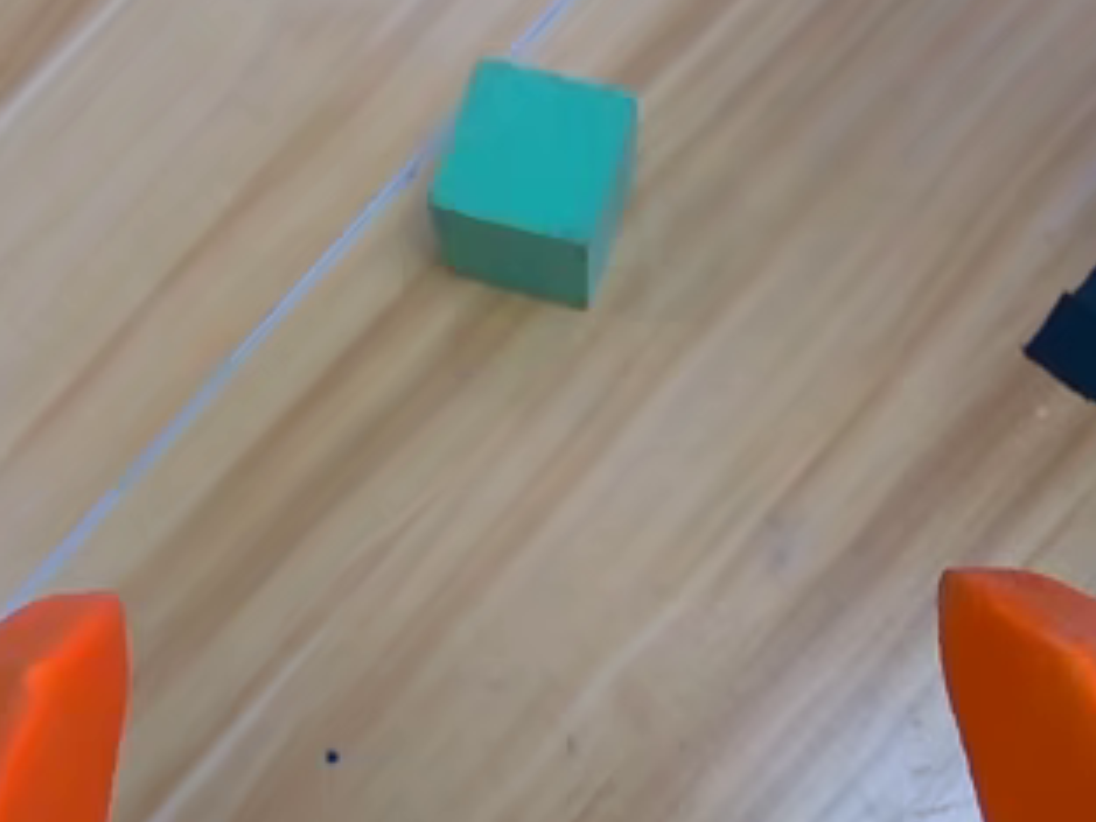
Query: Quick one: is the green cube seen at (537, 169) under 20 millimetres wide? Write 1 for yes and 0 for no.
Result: 0
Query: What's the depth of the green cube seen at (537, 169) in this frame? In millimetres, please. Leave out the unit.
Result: 323
